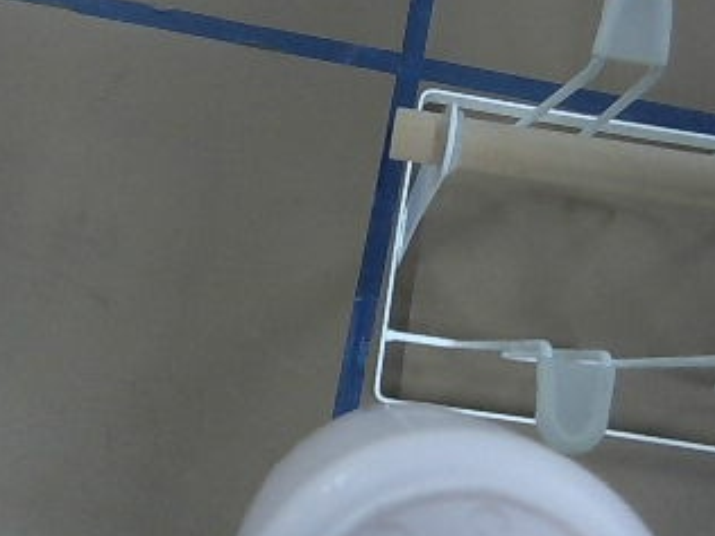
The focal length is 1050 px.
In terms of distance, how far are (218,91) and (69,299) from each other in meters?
0.108

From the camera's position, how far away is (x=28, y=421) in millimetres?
427

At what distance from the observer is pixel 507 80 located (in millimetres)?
452

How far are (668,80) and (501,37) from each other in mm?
75

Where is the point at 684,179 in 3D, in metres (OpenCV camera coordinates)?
(0.084, -0.023, 0.267)

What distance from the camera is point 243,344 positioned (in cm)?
43.3

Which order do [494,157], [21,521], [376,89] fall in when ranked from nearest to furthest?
[494,157] < [21,521] < [376,89]

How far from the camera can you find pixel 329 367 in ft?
1.417

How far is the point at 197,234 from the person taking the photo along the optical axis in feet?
1.442

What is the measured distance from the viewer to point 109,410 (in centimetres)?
42.8

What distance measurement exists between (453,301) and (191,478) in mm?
129

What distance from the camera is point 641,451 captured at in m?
0.429

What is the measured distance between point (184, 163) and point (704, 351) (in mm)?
232

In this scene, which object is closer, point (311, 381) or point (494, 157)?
point (494, 157)

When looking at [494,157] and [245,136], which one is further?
[245,136]

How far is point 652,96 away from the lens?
45.2cm

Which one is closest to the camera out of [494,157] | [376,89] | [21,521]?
[494,157]

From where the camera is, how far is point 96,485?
0.424 metres

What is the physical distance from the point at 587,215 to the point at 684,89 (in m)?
0.072

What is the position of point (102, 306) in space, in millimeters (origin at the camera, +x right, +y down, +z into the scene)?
(-105, 16, 435)

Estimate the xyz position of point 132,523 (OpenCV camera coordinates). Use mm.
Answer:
(-90, 103, 422)

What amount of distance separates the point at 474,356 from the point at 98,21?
0.216m

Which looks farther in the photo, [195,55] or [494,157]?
[195,55]
